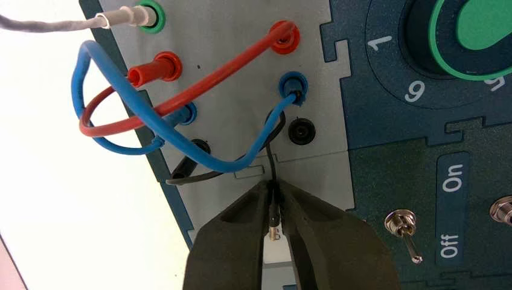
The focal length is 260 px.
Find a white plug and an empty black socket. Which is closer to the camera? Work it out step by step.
White plug: at (130, 16), depth ~ 9.8 cm
Empty black socket: at (301, 131), depth ~ 13.1 cm
Comparison: 9.8 < 13.1
Closer to the camera: white plug
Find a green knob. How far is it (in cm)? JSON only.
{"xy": [477, 30], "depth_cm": 8.9}
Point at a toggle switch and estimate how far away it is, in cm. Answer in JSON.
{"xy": [403, 224], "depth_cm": 14.1}
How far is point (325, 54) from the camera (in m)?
0.12
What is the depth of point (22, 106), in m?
0.24
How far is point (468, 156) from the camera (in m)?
0.13
